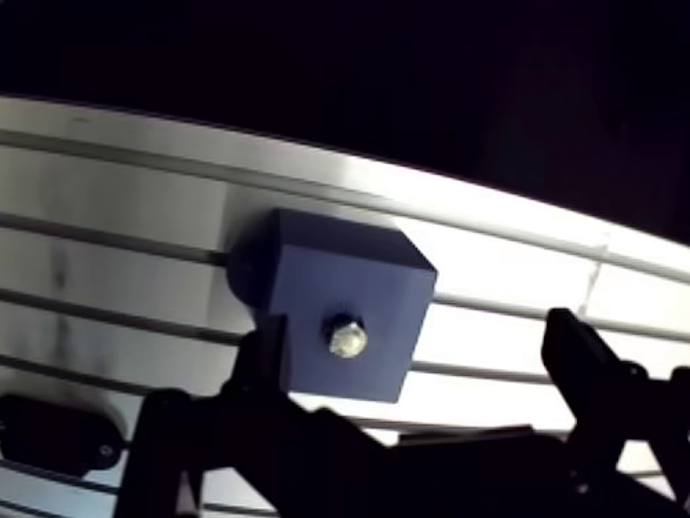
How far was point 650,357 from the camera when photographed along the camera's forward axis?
376 mm

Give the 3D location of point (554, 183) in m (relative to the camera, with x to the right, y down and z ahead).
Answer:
(0.134, -0.048, 0.316)

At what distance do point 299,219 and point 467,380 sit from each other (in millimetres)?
170

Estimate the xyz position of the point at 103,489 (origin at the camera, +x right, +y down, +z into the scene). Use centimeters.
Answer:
(-18.3, 17.7, 34.6)

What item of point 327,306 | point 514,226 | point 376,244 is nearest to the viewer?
point 327,306

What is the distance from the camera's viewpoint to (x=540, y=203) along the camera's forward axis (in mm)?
317

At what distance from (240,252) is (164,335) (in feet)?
0.248

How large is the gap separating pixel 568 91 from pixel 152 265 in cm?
27.7

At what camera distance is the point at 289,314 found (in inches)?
9.46

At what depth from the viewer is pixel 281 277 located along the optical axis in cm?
23.4

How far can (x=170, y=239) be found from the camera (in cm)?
29.1

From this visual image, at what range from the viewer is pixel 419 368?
34.8cm

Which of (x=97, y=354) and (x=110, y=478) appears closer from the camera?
(x=97, y=354)

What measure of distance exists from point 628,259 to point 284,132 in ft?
0.846

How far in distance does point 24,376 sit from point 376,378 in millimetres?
240

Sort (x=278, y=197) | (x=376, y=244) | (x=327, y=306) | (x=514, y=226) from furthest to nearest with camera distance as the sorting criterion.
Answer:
(x=514, y=226)
(x=278, y=197)
(x=376, y=244)
(x=327, y=306)

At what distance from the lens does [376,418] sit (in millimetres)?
354

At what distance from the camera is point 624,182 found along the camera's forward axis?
0.326 metres

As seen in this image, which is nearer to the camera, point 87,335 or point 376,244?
point 376,244

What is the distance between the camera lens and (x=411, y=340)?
0.834 feet

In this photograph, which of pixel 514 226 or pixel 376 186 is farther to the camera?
pixel 514 226

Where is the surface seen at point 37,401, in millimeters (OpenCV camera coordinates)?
(-212, 99, 312)

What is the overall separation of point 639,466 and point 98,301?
48.8 centimetres
